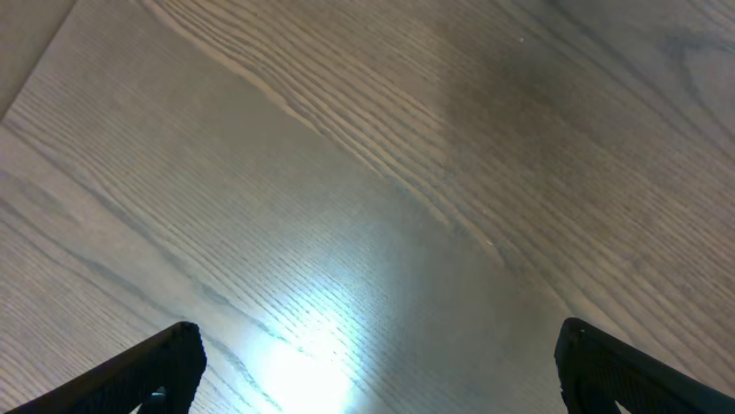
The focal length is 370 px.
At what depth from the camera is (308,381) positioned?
37.2 cm

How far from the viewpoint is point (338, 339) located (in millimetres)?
369

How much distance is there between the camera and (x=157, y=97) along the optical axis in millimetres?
385

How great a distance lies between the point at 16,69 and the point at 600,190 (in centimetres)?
61.3

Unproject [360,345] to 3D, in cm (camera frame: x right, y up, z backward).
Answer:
(-1.0, -13.5, -36.7)

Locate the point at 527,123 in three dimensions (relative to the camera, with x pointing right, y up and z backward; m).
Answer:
(0.149, 0.079, -0.351)

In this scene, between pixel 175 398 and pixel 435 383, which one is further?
pixel 435 383

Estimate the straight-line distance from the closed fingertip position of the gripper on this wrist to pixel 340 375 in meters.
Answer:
0.305

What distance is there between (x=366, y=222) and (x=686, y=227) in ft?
0.966

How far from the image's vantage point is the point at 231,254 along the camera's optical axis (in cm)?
37.8

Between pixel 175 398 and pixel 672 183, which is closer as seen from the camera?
pixel 175 398

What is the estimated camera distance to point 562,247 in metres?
0.349

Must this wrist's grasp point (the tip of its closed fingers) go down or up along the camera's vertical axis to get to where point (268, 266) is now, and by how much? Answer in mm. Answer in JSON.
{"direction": "down", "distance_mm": 25}

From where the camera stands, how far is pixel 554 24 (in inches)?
13.73

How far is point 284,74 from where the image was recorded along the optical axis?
373 mm

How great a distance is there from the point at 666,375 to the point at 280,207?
0.342 metres

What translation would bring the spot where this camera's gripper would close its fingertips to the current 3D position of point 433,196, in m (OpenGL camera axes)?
(0.062, 0.045, -0.264)

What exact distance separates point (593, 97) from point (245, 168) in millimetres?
342

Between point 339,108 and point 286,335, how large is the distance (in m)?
0.232

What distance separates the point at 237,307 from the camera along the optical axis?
0.378m

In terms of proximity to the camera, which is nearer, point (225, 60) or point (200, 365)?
point (200, 365)

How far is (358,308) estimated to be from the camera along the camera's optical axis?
36.7 centimetres

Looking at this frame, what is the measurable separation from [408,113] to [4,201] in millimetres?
445

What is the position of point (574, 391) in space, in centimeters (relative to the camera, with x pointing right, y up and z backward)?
(4.7, -4.2, -8.5)

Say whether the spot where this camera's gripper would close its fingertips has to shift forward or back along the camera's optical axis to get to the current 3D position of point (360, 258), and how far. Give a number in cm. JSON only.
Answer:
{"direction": "forward", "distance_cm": 27.1}
